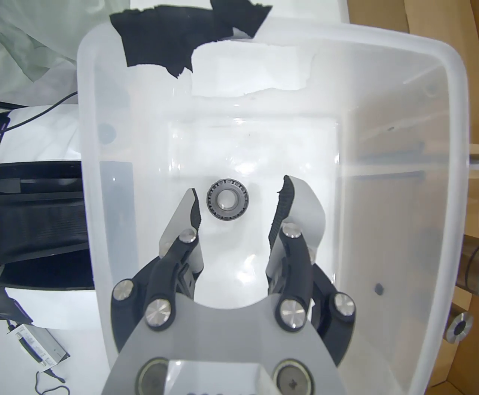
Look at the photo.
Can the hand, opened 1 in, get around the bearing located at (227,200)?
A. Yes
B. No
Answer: B.
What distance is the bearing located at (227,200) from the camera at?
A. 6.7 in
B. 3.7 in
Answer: A.
